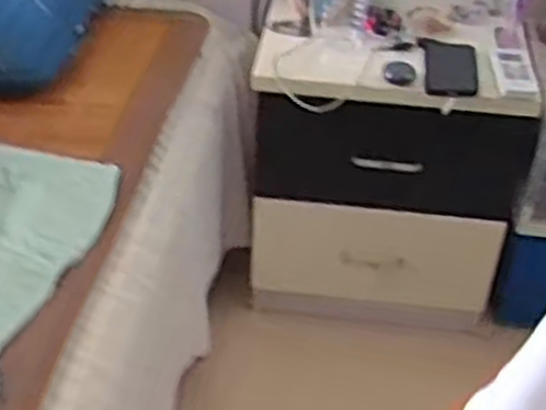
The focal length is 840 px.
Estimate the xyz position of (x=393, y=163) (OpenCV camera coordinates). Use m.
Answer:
(0.192, -0.066, 1.340)

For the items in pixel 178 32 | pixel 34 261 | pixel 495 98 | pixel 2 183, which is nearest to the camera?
pixel 34 261

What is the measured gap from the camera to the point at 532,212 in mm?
1403

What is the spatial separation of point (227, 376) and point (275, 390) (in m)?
0.096

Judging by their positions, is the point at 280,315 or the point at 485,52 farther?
the point at 280,315

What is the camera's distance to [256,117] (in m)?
1.332

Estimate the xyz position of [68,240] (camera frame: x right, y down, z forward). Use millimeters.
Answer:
(-231, 40, 961)

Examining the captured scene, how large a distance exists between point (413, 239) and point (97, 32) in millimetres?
626

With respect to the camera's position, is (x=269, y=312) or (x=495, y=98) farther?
(x=269, y=312)

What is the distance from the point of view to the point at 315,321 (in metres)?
1.574

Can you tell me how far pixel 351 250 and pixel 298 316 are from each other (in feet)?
0.648

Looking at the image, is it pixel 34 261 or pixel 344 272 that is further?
pixel 344 272

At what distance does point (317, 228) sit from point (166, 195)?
0.373 m

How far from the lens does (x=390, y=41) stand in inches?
54.67

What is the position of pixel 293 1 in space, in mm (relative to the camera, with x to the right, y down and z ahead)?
(34, -339, 1417)

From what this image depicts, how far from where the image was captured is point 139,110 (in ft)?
4.059

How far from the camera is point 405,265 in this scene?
57.48 inches

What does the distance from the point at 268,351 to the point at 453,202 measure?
1.457 feet

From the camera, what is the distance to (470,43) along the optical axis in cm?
137.7

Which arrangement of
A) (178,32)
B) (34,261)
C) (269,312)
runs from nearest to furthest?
(34,261)
(178,32)
(269,312)

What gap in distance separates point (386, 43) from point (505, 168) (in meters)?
0.282

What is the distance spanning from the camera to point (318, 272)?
58.84 inches

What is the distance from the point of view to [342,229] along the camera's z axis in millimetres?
1430
